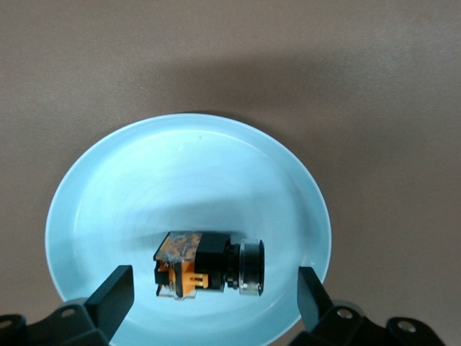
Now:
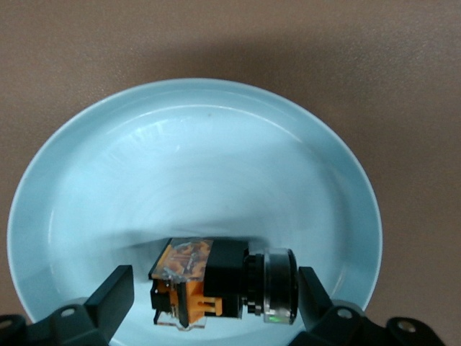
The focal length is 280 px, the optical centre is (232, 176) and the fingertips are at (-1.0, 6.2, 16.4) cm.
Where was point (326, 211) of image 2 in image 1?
[290, 211]
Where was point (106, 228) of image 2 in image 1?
[118, 223]
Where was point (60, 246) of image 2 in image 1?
[83, 238]
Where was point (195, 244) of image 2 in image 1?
[188, 236]
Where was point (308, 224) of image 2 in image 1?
[276, 222]
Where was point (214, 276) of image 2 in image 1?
[202, 258]
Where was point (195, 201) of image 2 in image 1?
[189, 203]
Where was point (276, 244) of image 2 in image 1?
[252, 236]
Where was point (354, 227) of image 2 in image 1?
[311, 224]
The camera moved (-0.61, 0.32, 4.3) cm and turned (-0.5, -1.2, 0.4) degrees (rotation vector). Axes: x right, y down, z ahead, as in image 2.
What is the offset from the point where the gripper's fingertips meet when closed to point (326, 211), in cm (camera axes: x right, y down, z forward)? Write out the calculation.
In image 1: (290, 211)
Lens distortion: small
With the camera's turn undone = (290, 211) rotated by (0.5, 1.2, -0.4) degrees = (296, 208)
Disparity in x = 296 - 326 = -30 px
Pixels from centre = 296 - 232 = 64 px
Depth = (focal length · move right - pixels from centre · move ahead) / disparity = (280 · (-0.61) - 64 · 4.3) / (-30) = (-170.8 - 275.2) / (-30) = -446 / (-30) = 14.9 cm
Right of the camera = (x - centre x) · depth / focal length = (326 - 232) · 14.9 / 280 = 5.0 cm
Down from the camera = (y - centre y) · depth / focal length = (211 - 176) · 14.9 / 280 = 1.9 cm
Offset = (right, down, depth) - fingertips = (5.0, 1.9, 14.9) - (-1.0, 6.2, 16.4) = (6.0, -4.3, -1.5) cm
Between the fingers? no
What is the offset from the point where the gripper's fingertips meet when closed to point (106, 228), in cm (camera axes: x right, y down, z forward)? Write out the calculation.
In image 1: (118, 223)
Lens distortion: small
With the camera's turn undone = (118, 223) rotated by (0.5, 1.2, -0.4) degrees = (125, 221)
Disparity in x = 125 - 106 = 19 px
Pixels from centre = 125 - 232 = -107 px
Depth = (focal length · move right - pixels from centre · move ahead) / disparity = (280 · (-0.61) - (-107) · 4.3) / 19 = (-170.8 - (-460.1)) / 19 = 289.3 / 19 = 15.2 cm
Right of the camera = (x - centre x) · depth / focal length = (106 - 232) · 15.2 / 280 = -6.8 cm
Down from the camera = (y - centre y) · depth / focal length = (228 - 176) · 15.2 / 280 = 2.8 cm
Offset = (right, down, depth) - fingertips = (-6.8, 2.8, 15.2) - (-1.0, 6.2, 16.4) = (-5.8, -3.4, -1.2) cm
Between the fingers? no
